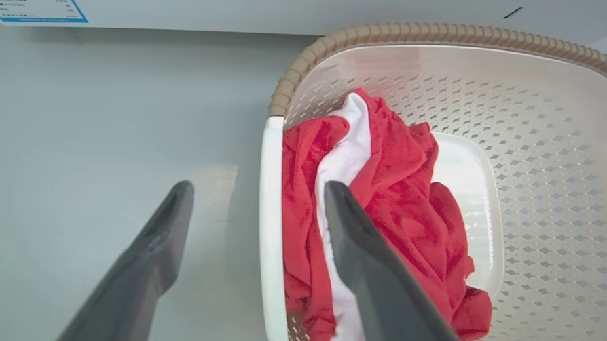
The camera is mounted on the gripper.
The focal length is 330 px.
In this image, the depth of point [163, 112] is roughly 31.3cm.
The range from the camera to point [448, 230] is 24.3cm.
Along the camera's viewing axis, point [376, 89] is 26.6cm out.
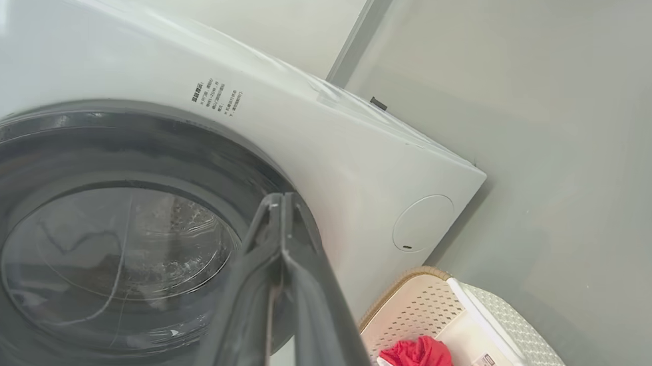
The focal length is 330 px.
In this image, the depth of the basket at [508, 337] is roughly 33.4cm.
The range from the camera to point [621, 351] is 36.4cm.
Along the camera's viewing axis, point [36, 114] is 27.0cm out.
